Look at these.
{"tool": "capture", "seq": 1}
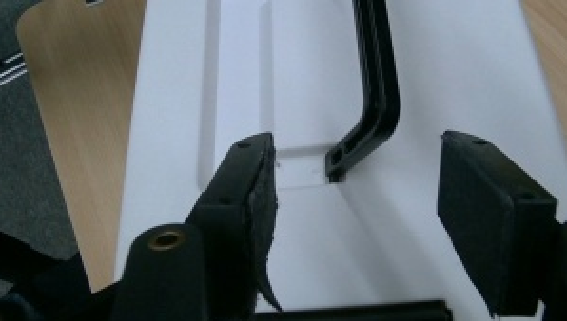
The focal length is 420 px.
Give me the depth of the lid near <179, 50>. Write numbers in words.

twenty-one centimetres

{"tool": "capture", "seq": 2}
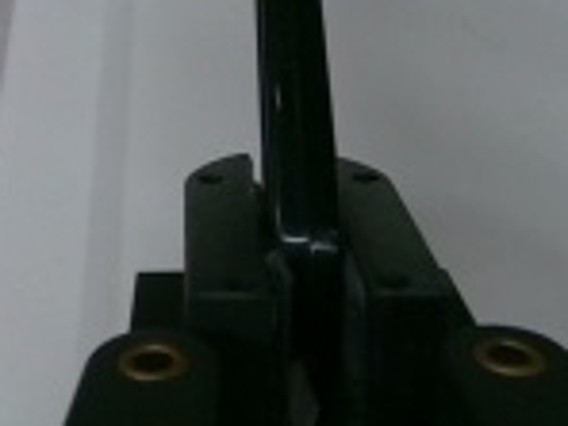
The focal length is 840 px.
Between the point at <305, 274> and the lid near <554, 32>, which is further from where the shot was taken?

the lid near <554, 32>

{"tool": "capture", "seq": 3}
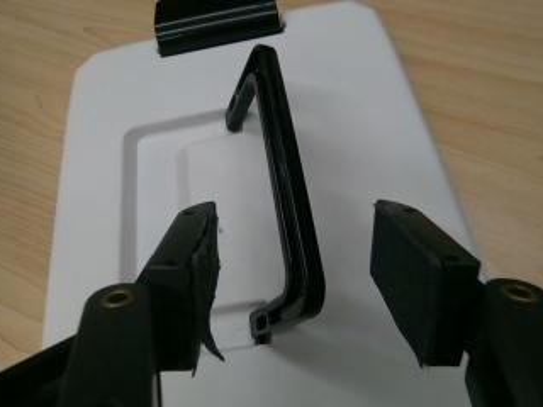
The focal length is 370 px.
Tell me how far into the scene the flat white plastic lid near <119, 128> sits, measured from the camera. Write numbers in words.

nineteen centimetres

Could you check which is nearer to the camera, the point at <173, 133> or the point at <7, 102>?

the point at <173, 133>

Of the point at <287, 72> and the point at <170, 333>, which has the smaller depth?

the point at <170, 333>

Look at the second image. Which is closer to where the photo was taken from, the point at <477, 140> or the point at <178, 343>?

the point at <178, 343>

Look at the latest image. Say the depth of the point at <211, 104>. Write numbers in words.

nineteen centimetres

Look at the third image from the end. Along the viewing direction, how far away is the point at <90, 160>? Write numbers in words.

thirty-seven centimetres

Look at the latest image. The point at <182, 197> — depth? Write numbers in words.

seventeen centimetres

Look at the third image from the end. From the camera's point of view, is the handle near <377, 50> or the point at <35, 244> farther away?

the point at <35, 244>

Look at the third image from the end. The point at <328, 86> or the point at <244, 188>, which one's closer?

the point at <244, 188>

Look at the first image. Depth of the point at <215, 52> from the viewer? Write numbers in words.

twenty-one centimetres

